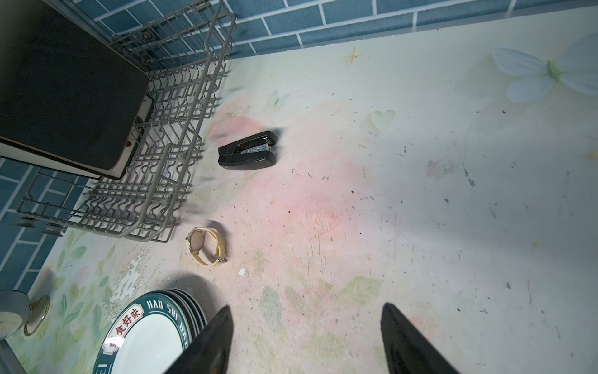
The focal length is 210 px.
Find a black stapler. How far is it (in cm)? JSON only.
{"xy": [244, 155], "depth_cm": 34.2}
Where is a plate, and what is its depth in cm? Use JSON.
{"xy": [148, 338], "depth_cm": 31.4}
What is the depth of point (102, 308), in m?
0.388
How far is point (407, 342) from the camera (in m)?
0.070
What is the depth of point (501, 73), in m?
0.267
